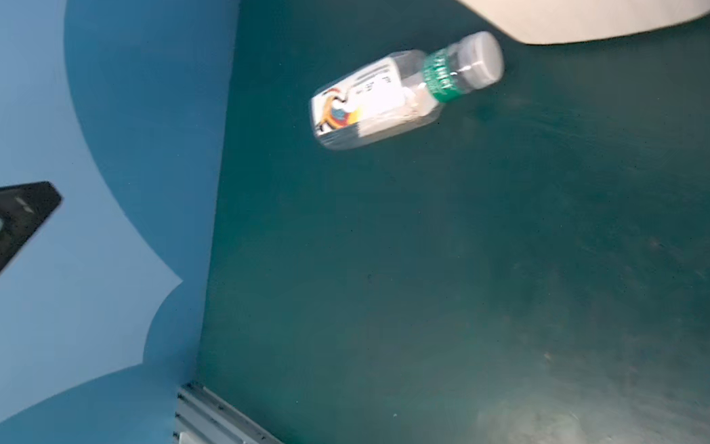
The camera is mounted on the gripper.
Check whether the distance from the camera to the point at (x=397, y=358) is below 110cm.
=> yes
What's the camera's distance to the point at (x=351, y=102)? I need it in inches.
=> Depth: 17.7in.
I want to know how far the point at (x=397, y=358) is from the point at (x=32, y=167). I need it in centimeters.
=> About 54.3cm.
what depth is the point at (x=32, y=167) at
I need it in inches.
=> I'd estimate 27.3in.
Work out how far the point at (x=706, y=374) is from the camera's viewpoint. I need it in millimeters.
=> 248mm.
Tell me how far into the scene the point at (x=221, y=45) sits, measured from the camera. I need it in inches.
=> Close to 31.5in.
